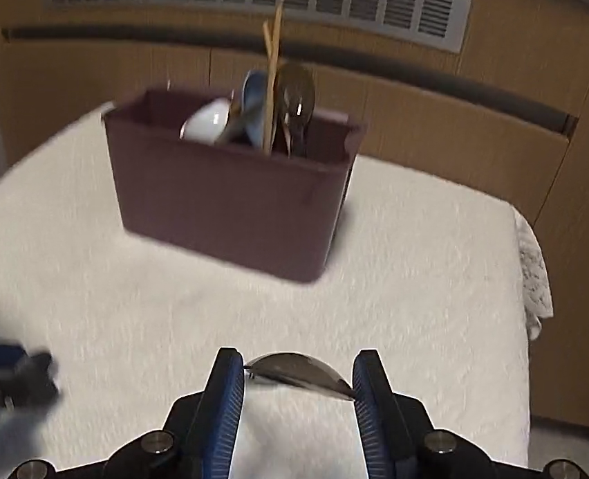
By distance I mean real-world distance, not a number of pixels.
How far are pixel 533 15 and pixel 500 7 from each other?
0.116 feet

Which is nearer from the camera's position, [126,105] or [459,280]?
[126,105]

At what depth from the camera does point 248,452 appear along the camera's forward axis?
0.216 metres

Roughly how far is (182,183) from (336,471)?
0.214 meters

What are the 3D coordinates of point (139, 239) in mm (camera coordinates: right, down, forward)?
(-131, -1, 342)

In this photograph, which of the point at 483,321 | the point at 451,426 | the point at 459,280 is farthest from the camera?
the point at 459,280

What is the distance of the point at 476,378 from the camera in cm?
26.5

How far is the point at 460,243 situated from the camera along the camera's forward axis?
1.251 feet

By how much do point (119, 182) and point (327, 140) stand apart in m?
0.165

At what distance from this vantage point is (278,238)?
301 mm

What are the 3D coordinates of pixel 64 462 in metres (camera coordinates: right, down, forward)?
(-0.131, 0.125, 0.192)

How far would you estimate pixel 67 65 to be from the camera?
21.94 inches

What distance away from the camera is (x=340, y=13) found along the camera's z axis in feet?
1.342

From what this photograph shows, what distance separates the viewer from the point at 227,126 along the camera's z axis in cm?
27.9

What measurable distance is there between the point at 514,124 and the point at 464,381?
0.973 feet

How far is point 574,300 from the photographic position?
503 mm

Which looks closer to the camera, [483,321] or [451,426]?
[451,426]

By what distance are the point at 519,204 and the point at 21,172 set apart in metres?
0.582

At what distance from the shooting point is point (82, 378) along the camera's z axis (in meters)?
0.237

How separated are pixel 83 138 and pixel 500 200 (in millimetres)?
506

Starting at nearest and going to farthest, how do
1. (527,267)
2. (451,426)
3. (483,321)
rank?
(451,426) < (483,321) < (527,267)

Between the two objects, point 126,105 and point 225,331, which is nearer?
point 225,331

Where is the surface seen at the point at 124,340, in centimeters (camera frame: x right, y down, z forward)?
(-11.4, 6.7, 26.4)
